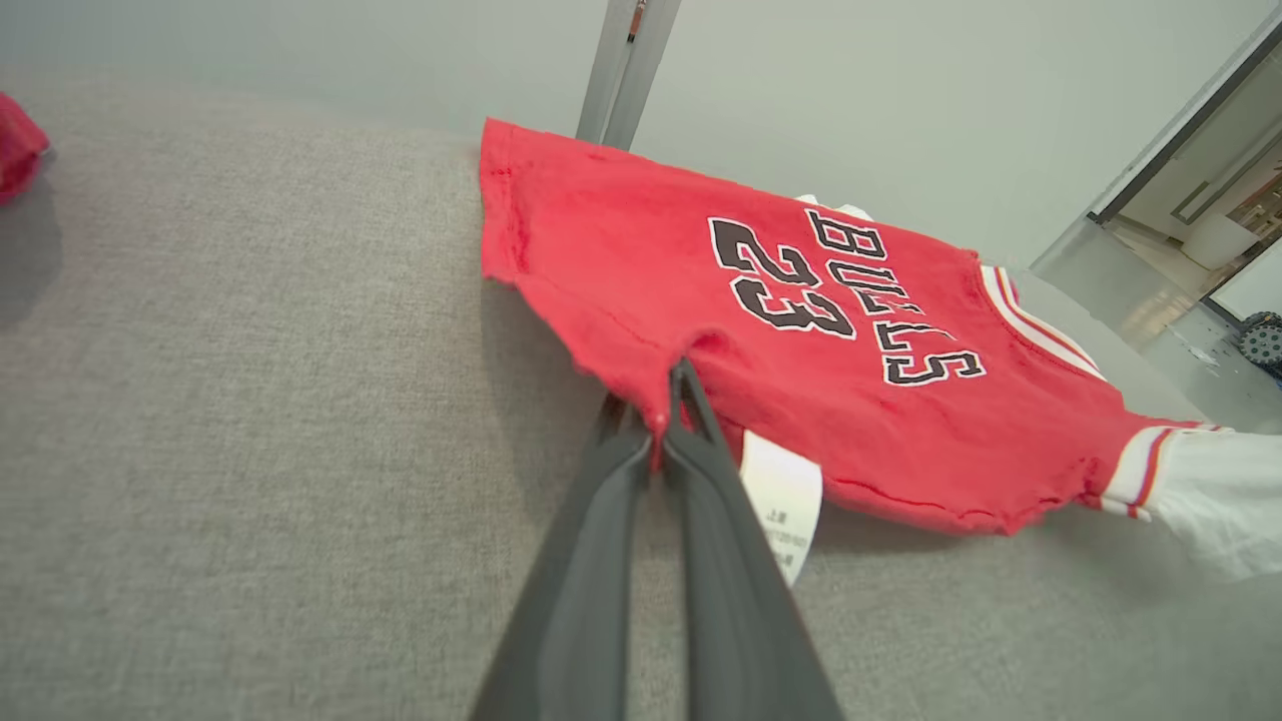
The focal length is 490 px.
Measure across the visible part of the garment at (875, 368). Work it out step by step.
Actual size ≈ 32.5 cm
Endpoints: (483, 260), (1162, 447)
Size in pixels = √((1162 - 483)² + (447 - 260)²) = 704 px
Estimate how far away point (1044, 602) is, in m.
0.201
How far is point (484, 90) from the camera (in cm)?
56.7
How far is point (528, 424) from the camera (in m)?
0.173
